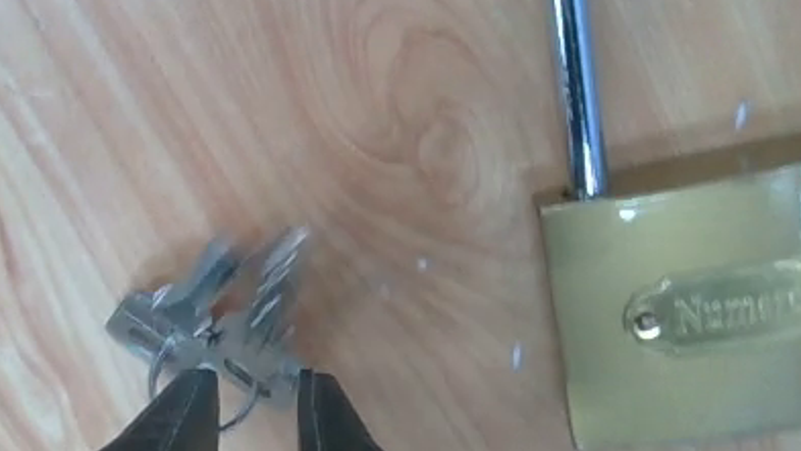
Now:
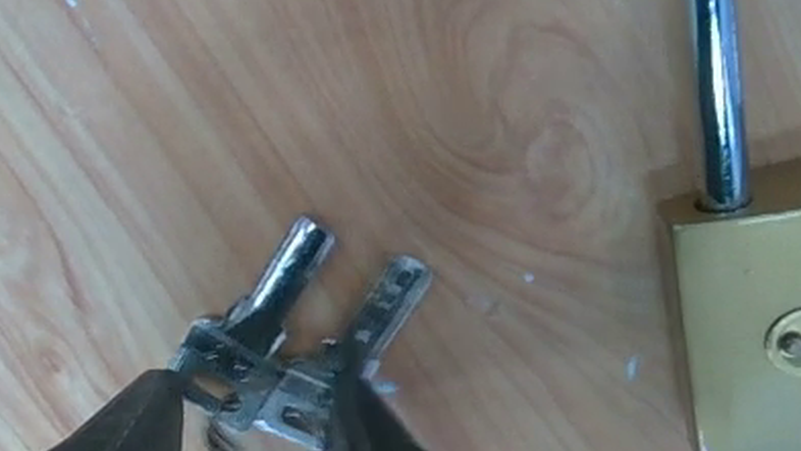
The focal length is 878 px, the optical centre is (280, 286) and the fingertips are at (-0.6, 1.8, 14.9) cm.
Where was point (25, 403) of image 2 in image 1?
out of view
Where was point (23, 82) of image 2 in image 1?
out of view
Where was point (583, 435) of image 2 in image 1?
[475, 422]
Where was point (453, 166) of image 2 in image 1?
[354, 155]
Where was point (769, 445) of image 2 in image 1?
[631, 423]
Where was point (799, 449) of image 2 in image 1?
[658, 427]
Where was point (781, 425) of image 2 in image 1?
[640, 402]
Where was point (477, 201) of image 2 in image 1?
[376, 188]
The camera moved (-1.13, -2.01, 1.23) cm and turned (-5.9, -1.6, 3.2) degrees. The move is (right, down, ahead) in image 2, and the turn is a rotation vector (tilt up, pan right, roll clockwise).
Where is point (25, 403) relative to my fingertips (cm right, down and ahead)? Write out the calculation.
Same point in image 1: out of view, so can't triangulate
Estimated depth ~ 16.2 cm
Right of the camera = (x - centre x) * depth / focal length = (25 - 280) * 16.2 / 878 = -4.7 cm
Down from the camera = (y - centre y) * depth / focal length = (403 - 286) * 16.2 / 878 = 2.2 cm
From the fingertips = (right, down, depth) - fingertips = (-4.7, 2.2, 16.2) - (-0.6, 1.8, 14.9) = (-4.1, 0.4, 1.3) cm
Between the fingers? maybe
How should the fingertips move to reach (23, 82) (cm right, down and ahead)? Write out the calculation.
Same point in image 1: out of view, so can't triangulate
Estimated depth ~ 13.3 cm
Right of the camera = (x - centre x) * depth / focal length = (23 - 280) * 13.3 / 878 = -3.9 cm
Down from the camera = (y - centre y) * depth / focal length = (82 - 286) * 13.3 / 878 = -3.1 cm
From the fingertips = (right, down, depth) - fingertips = (-3.9, -3.1, 13.3) - (-0.6, 1.8, 14.9) = (-3.3, -4.9, -1.6) cm
Between the fingers? no
